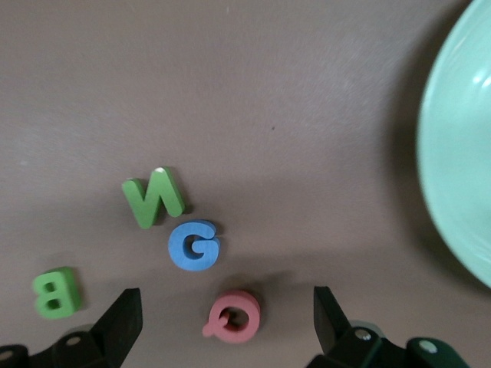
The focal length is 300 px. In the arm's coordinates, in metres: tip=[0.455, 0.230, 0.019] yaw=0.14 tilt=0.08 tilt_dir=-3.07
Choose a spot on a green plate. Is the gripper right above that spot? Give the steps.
Green plate: at (454, 129)
Spot straight below the gripper: (233, 274)
Gap right in the picture ≈ 0.128 m
Gap up in the picture ≈ 0.088 m
Picture right, in the arm's axes = (cos(yaw), sin(yaw)) = (cos(0.14), sin(0.14)) = (0.990, 0.140)
Picture up, in the arm's axes = (-sin(yaw), cos(yaw)) = (-0.140, 0.990)
Move = gap right * picture right + gap up * picture up = 0.128 * (0.990, 0.140) + 0.088 * (-0.140, 0.990) = (0.114, 0.105) m
Goal = tip + move = (0.455, 0.230) + (0.114, 0.105) = (0.569, 0.335) m
Distance to move = sqrt(0.114^2 + 0.105^2) = 0.155 m
Lined up (within 0.02 m)? 0.155 >= 0.02, so no
